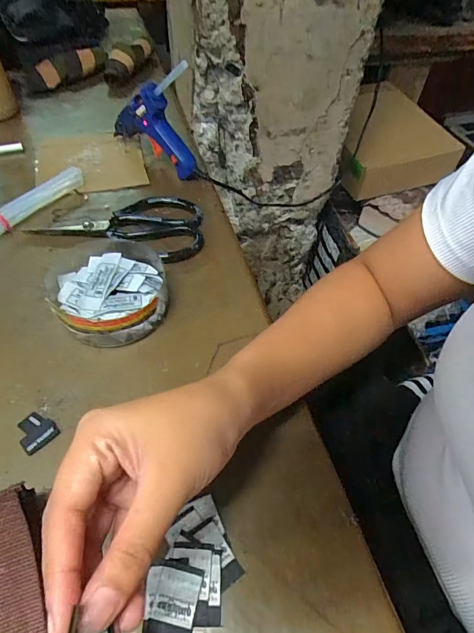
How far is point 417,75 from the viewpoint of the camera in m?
0.931

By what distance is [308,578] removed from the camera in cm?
23.0

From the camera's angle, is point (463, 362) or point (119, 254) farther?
point (119, 254)

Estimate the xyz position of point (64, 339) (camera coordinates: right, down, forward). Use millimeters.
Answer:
(-149, 20, 330)

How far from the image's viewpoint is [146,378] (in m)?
0.311

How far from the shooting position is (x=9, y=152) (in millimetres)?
511

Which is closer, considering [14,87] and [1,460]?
[1,460]

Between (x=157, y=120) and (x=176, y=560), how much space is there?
1.470 feet

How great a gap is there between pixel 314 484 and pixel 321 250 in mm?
523

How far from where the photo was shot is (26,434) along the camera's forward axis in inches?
10.85

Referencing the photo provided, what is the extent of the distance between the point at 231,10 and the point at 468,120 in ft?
7.058

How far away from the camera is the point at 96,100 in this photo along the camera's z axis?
64.7 cm

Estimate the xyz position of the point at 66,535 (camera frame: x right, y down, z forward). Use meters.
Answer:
(-0.067, 0.086, 0.151)

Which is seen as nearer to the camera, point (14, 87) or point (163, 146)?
point (163, 146)

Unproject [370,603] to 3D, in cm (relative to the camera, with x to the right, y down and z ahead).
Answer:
(7.8, 16.7, 22.4)

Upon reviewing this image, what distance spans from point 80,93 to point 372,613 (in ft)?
2.543

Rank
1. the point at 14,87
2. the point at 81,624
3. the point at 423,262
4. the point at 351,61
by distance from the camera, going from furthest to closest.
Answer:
the point at 14,87
the point at 351,61
the point at 423,262
the point at 81,624

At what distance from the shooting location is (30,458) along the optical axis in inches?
10.44

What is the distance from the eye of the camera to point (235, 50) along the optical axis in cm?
42.8

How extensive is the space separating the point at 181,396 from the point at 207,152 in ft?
1.591

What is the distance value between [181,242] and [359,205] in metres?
0.466

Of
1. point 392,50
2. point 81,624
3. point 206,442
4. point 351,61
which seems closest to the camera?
point 81,624

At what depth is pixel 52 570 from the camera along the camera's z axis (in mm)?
144
